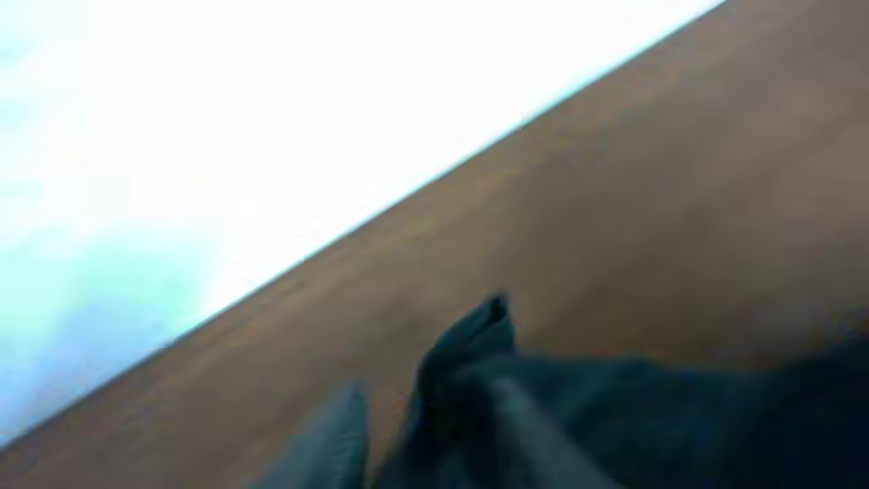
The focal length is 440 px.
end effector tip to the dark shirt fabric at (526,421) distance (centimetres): 2.8
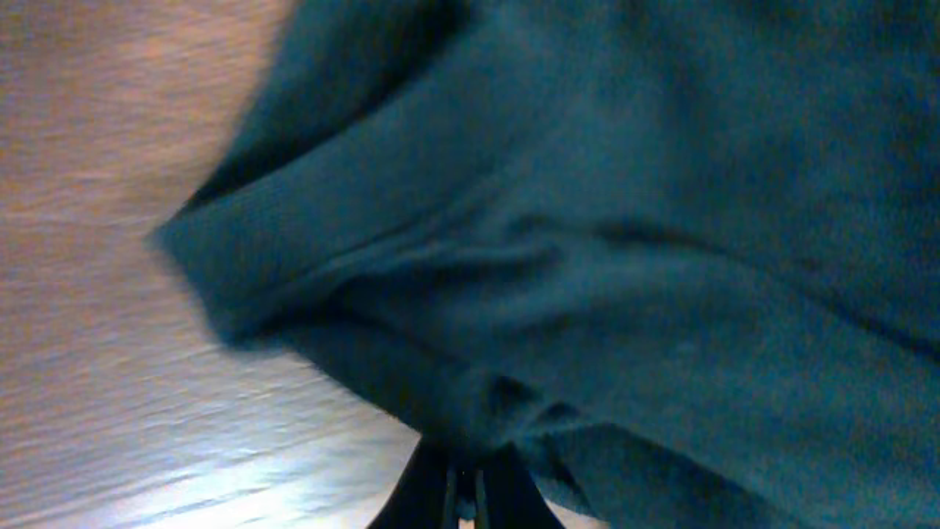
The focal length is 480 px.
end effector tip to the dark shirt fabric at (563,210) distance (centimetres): 4.8
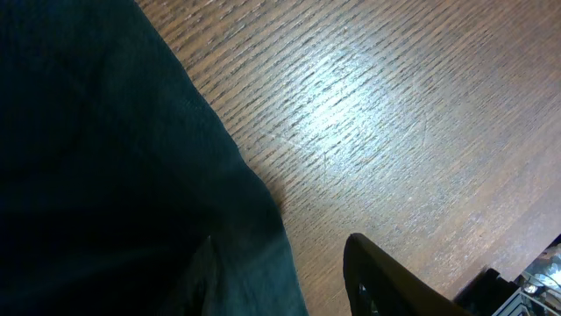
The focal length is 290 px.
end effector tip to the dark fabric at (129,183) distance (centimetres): 5.2
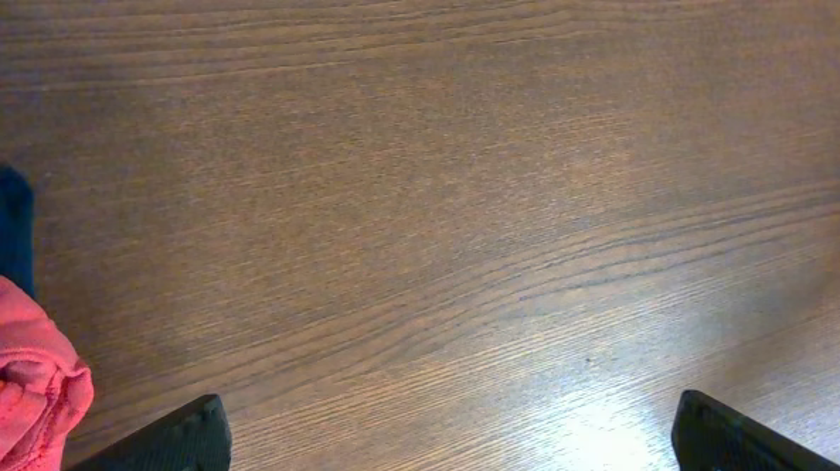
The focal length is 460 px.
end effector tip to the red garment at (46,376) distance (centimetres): 17.3
